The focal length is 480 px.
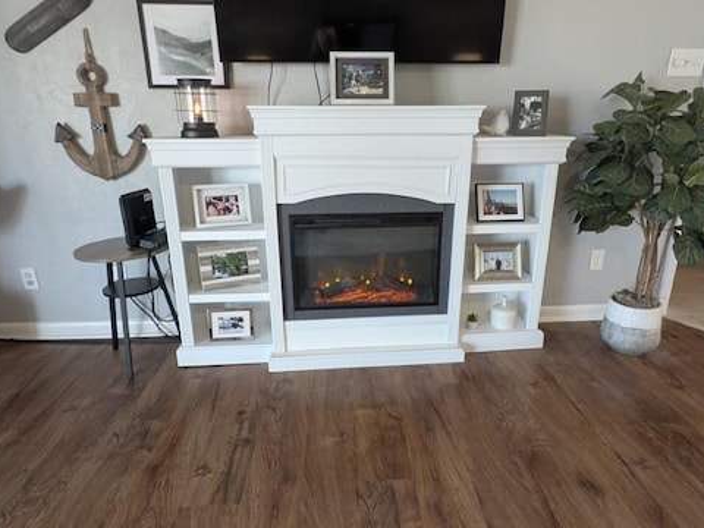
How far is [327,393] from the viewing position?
6.94 ft

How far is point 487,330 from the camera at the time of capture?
8.16ft

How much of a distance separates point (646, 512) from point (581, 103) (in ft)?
6.23

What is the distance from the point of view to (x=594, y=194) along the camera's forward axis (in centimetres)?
226

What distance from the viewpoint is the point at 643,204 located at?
2202 mm

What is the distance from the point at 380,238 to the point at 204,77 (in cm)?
112

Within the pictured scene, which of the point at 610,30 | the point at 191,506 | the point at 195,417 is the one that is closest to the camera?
the point at 191,506

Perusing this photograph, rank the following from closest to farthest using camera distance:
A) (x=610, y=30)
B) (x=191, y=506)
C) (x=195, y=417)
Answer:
1. (x=191, y=506)
2. (x=195, y=417)
3. (x=610, y=30)

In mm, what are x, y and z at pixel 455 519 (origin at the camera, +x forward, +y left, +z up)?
(1451, -318, -784)

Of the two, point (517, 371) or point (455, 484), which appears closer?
point (455, 484)

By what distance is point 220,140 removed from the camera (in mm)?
2052

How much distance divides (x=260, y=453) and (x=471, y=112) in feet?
5.28

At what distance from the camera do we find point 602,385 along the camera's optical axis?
215cm

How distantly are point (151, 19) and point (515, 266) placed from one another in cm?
211

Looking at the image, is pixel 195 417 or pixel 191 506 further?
pixel 195 417

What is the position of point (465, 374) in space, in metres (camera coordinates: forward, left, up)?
(2.25, -0.54, -0.53)

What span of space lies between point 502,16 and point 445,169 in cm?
78

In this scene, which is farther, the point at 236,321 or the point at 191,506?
the point at 236,321

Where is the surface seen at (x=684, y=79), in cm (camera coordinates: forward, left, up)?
(242, -172, 95)

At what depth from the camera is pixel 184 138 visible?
205 centimetres

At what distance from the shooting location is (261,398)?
2.09m

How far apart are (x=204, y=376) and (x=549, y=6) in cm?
243

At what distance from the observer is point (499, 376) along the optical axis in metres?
2.24
